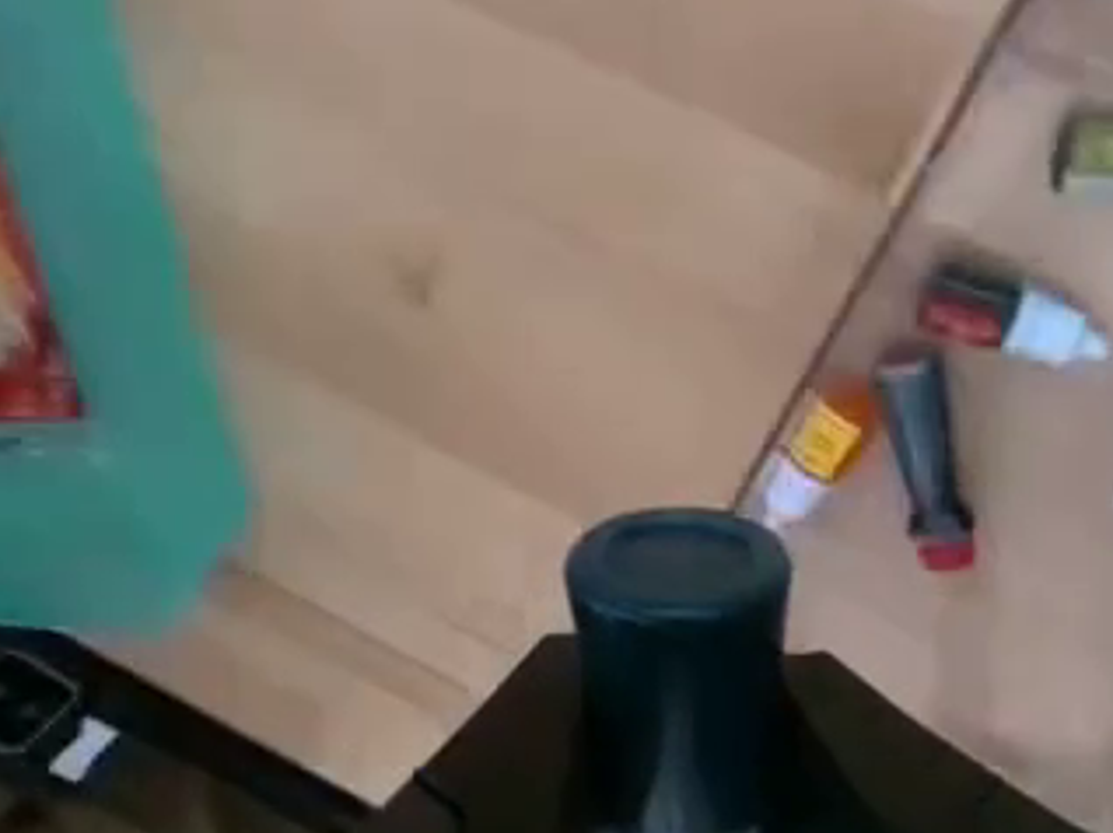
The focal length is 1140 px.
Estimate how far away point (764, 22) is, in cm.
29.8
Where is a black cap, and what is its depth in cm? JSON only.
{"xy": [677, 572], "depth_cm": 9.2}
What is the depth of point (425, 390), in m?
0.389
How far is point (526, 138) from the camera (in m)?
0.335
